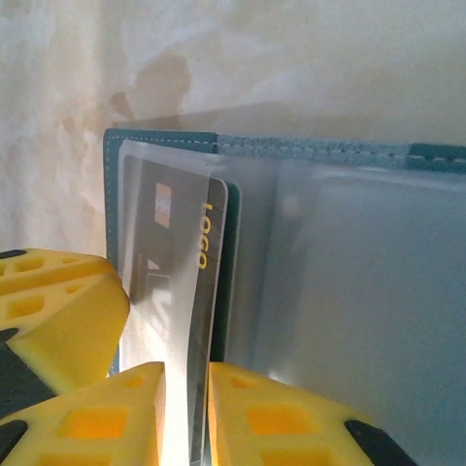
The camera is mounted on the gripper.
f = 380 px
Input: how to center the jaws on the thin credit card at pixel (x=175, y=228)? left or right, up or down, how much
[inches]
Output: Left by 0.1 inches, up by 1.2 inches.
Input: How much farther forward along the approach axis is the thin credit card at pixel (x=175, y=228) than the fingertips? [inches]
Output: 0.9 inches.
